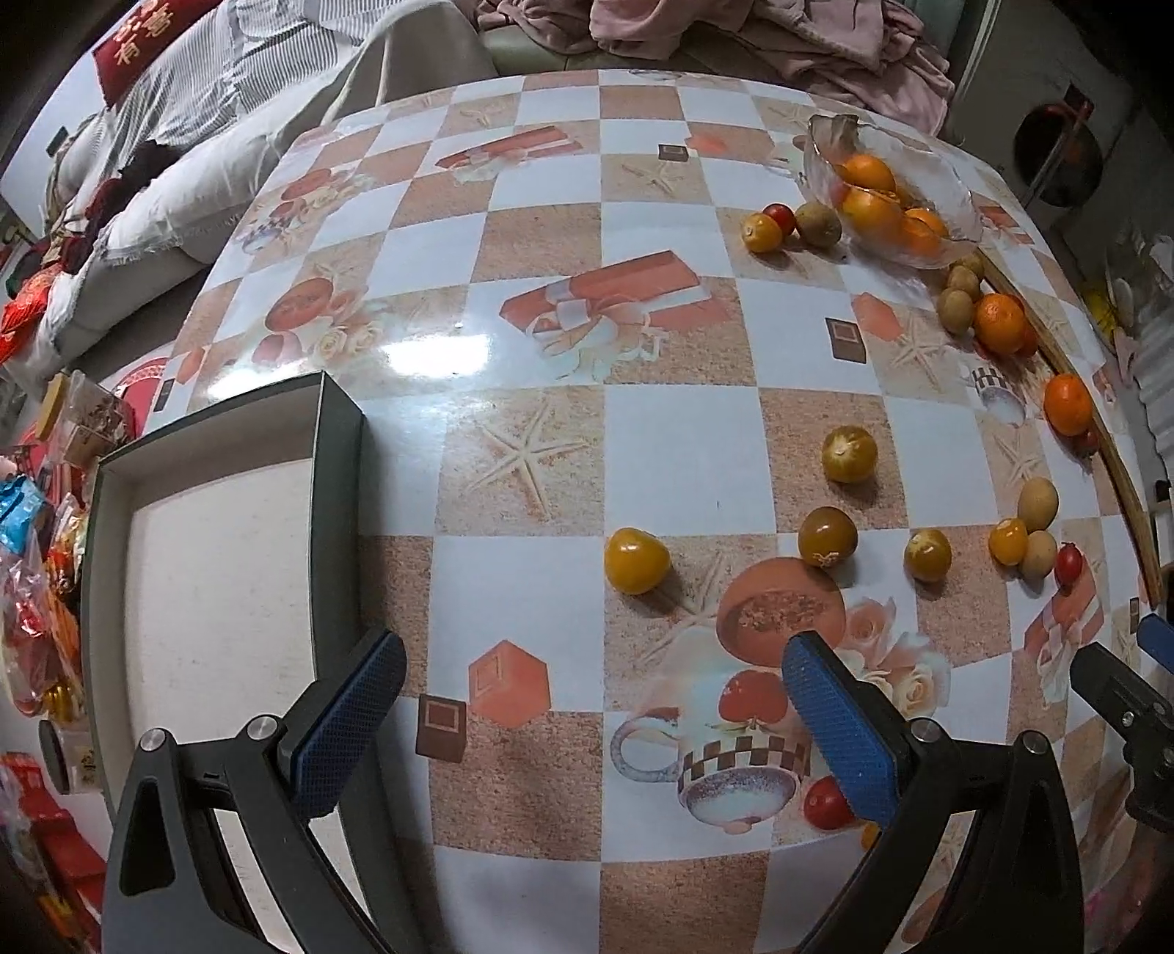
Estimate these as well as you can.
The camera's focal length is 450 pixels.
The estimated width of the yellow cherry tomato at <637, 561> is 0.9 inches.
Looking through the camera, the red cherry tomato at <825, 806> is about 4.9 inches away.
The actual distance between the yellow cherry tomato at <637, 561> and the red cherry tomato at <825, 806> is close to 4.8 inches.
